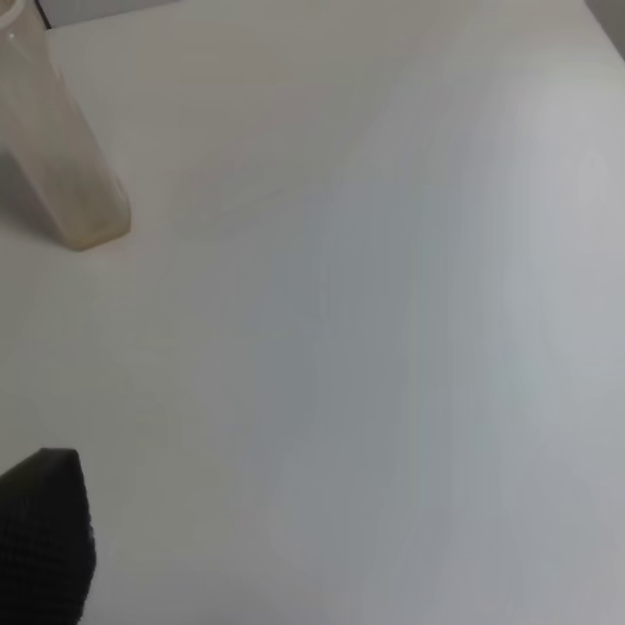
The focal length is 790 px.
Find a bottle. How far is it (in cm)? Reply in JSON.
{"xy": [52, 144], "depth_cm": 43.3}
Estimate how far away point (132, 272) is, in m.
0.466
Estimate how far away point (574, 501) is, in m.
0.355
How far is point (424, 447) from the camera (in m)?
0.378
